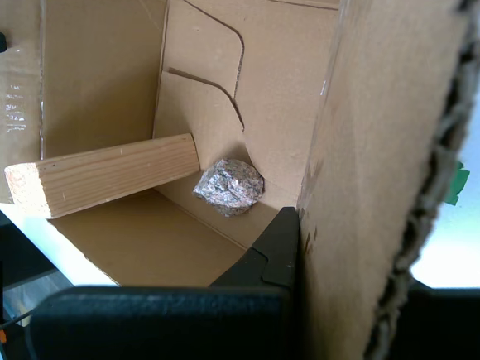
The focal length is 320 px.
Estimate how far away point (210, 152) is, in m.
0.277
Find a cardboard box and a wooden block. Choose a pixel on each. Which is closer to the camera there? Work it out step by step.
Cardboard box: pixel (118, 58), depth ≈ 26.6 cm
Wooden block: pixel (58, 186), depth ≈ 19.4 cm
Comparison: 19.4 < 26.6
Answer: wooden block
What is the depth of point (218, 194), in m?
0.246
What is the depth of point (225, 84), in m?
0.258
